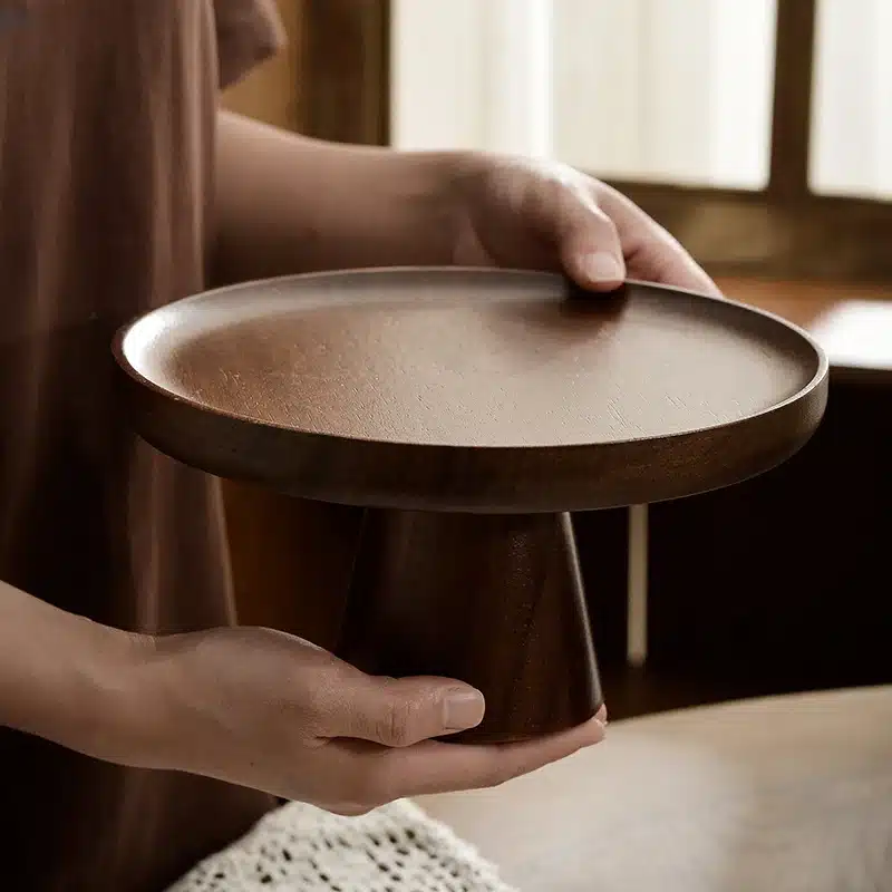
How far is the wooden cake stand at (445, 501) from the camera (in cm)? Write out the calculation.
Edge pixels: (118, 363), (826, 363)
Actual size ≈ 25.8 cm
Apparent size = 826 - 118 = 708 px
Focal length ≈ 2850 px
Distance from the camera = focal length * actual size / apparent size = 2850 * 25.8 / 708 = 103.9 cm
